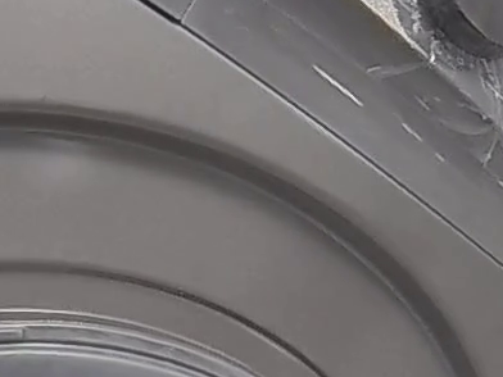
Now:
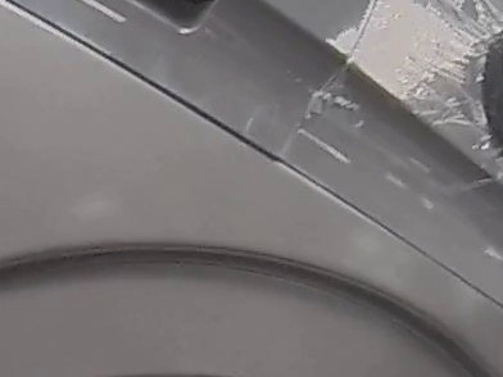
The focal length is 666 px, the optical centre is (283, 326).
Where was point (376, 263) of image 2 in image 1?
[290, 148]
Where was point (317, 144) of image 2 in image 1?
[224, 9]
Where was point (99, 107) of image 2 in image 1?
out of view
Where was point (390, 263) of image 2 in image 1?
[306, 149]
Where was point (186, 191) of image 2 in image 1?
[74, 51]
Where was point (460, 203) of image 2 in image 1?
[388, 89]
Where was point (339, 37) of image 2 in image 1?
out of view
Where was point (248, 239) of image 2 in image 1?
[142, 108]
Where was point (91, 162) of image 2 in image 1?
out of view
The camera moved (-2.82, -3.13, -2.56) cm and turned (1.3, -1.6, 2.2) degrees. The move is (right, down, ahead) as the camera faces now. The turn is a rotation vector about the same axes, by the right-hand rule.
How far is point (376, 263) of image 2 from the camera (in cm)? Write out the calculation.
Same point in image 1: (290, 148)
Lens distortion: small
Without the rotation = (290, 148) rotated by (-1.3, 1.6, -2.2) degrees = (302, 164)
Disparity in y = 164 - 263 = -99 px
Pixels from centre = 164 - 326 = -162 px
Depth = (focal length * move down - pixels from centre * move ahead) / disparity = (666 * (-3.13) - (-162) * (-2.56)) / (-99) = (-2084.58 - 414.72) / (-99) = -2499.3 / (-99) = 25.2 cm
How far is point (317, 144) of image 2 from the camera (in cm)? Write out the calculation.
Same point in image 1: (224, 9)
Lens distortion: too large to triangulate
Estimated depth ~ 22.3 cm
